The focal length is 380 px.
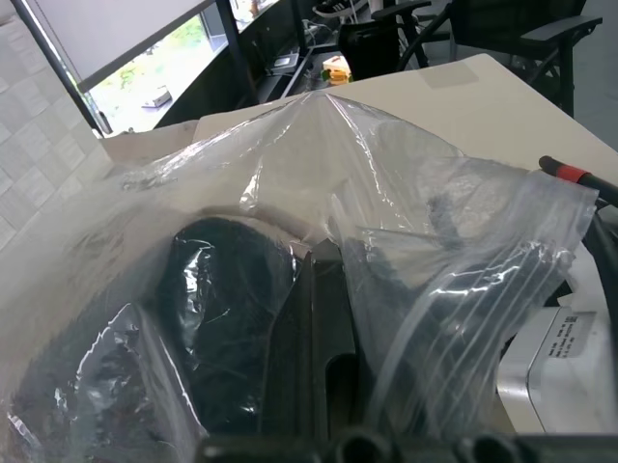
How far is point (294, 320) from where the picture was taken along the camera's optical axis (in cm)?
6.7

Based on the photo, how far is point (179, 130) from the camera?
1.548 feet

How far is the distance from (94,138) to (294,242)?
32.5cm

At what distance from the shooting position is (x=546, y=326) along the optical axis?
0.333 ft

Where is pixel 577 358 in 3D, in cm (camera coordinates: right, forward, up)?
(7.1, 9.9, -3.3)

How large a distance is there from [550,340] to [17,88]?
0.355 metres

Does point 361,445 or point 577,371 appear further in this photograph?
point 577,371

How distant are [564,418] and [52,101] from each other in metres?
0.377

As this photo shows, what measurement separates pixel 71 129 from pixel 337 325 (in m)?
0.346

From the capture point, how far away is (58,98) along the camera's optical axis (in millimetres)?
311

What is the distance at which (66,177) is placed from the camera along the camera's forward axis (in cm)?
30.6

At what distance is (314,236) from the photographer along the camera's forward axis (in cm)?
11.0

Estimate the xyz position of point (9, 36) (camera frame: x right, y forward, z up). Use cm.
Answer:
(-22.1, 27.6, 14.6)

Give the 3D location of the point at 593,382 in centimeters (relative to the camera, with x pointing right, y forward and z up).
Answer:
(7.4, 9.7, -3.9)

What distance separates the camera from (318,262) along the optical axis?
80 mm

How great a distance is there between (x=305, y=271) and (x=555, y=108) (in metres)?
0.388

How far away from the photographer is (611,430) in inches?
3.73

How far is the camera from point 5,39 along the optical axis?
0.891 ft

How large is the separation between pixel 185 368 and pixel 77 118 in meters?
0.327
